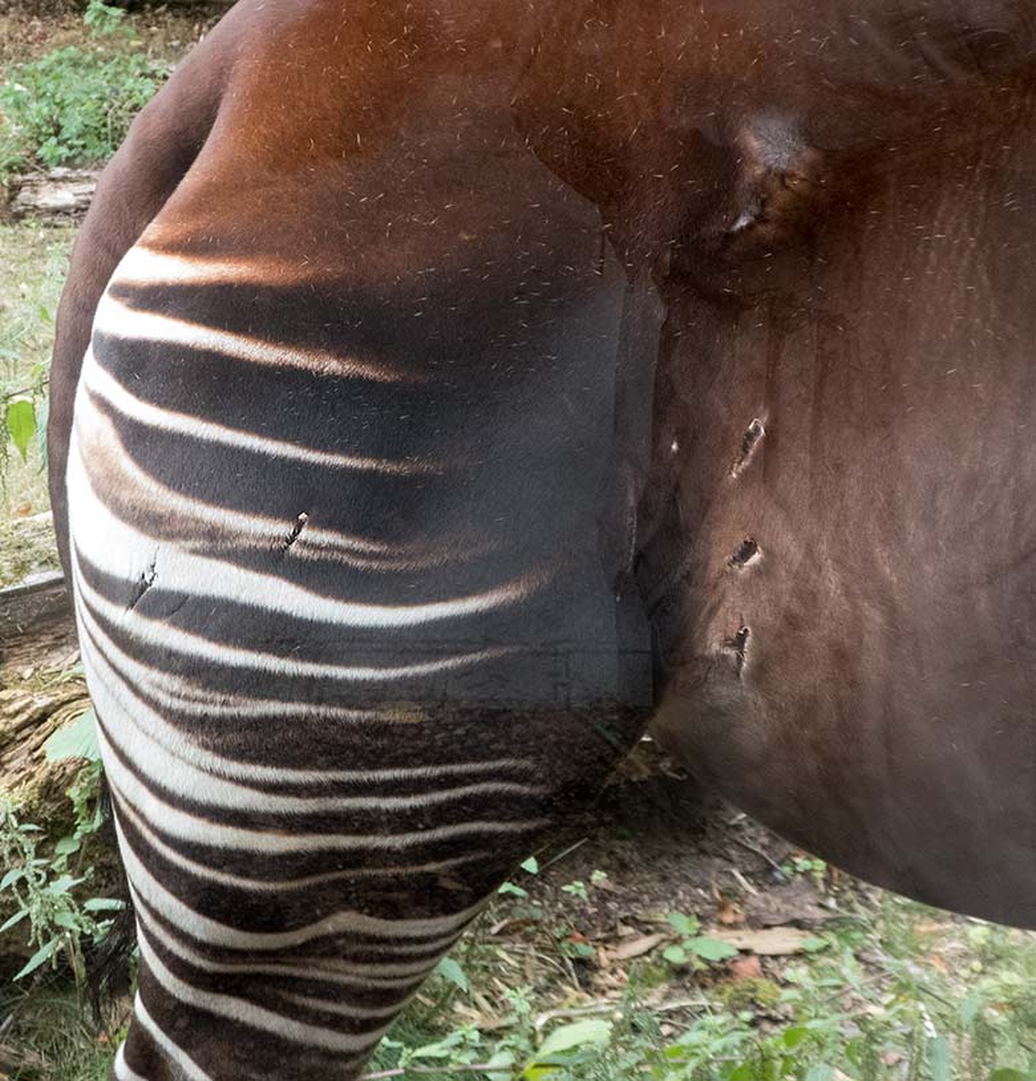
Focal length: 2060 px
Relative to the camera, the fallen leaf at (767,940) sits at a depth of 212.5 cm.
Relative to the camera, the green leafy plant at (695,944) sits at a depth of 217.9 cm.
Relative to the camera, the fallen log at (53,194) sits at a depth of 317.2 cm.
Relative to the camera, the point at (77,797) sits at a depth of 277.9 cm.
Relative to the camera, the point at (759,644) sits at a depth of 192.8 cm.
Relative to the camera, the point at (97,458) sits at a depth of 192.9 cm.
